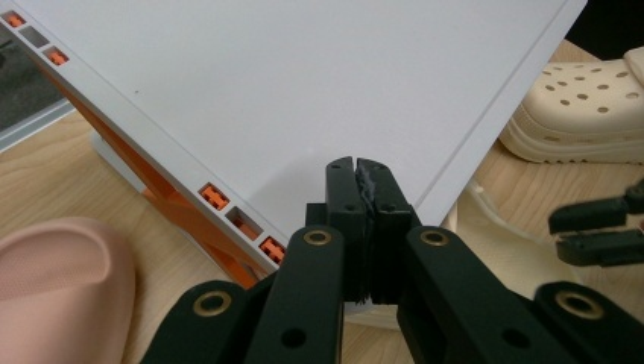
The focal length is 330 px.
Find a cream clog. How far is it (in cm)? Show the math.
Location: (576, 123)
Endpoints: (571, 62), (571, 161)
Apparent size = 161 - 62 = 99 px
Actual size ≈ 10.1 cm
Distance = focal length × actual size / apparent size = 330 × 10.1 / 99 = 33.7 cm
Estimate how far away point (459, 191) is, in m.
0.12
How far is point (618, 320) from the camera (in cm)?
5.3
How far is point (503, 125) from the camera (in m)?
0.14
